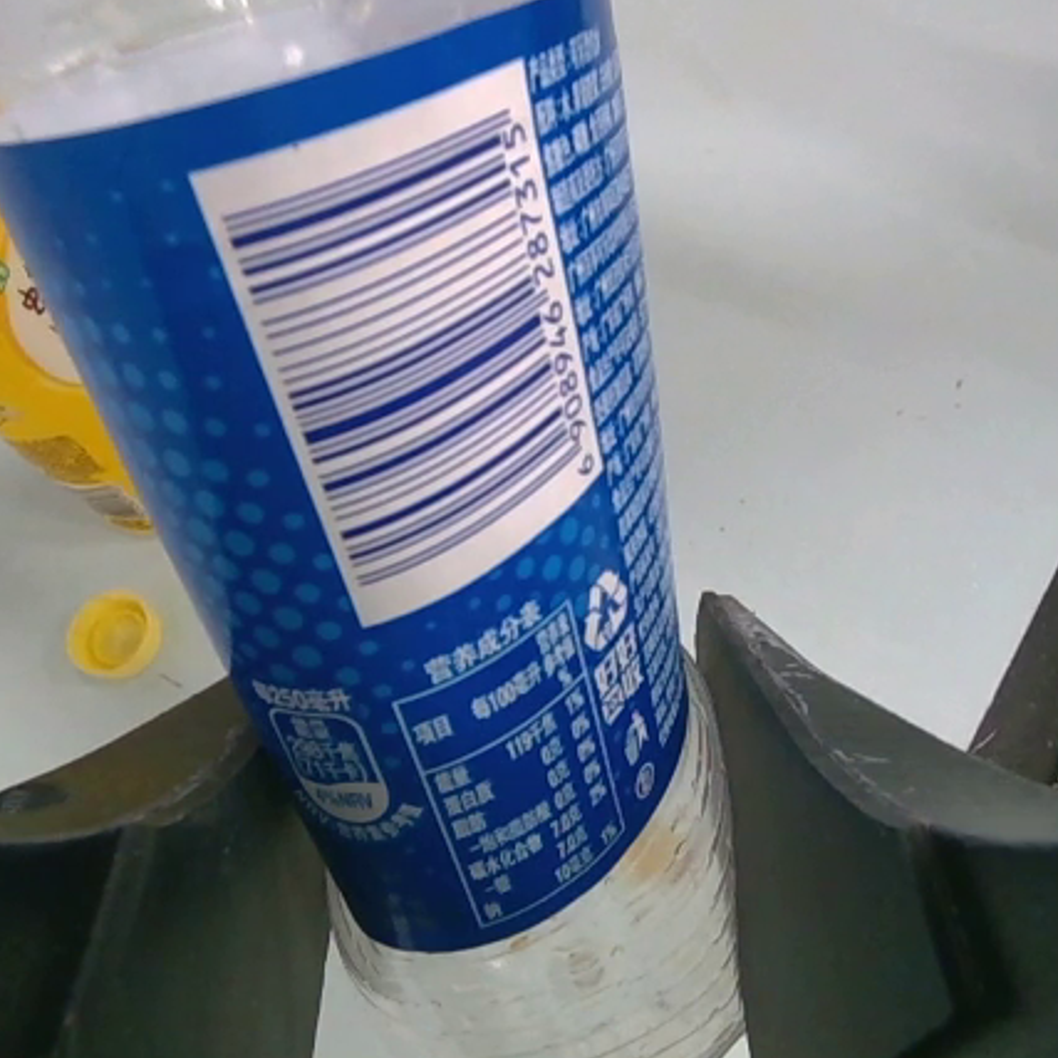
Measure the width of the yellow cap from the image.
1.3 inches
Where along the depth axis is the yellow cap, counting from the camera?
13.6 inches
